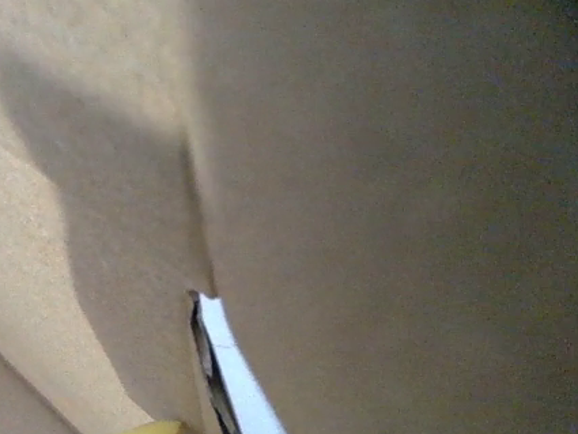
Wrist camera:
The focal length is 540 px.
Find the distance between point column 42, row 302 and the camera. (Unit: inches) about 5.1 inches
What's the depth to point column 82, row 298? (Unit: inches) about 4.1 inches
Need depth of point column 119, row 350 from the camera. (Unit: inches) about 4.1 inches
Between point column 119, row 350 and point column 227, row 422, what's the distance? (Unit: inches) about 1.6 inches
Out of point column 227, row 422 and point column 82, row 313, which one is the farther away? point column 82, row 313
Find the distance between point column 42, row 169 and the camera. (Unit: inches) about 3.1 inches
Find the depth of point column 80, row 229. (Unit: inches) about 3.2 inches
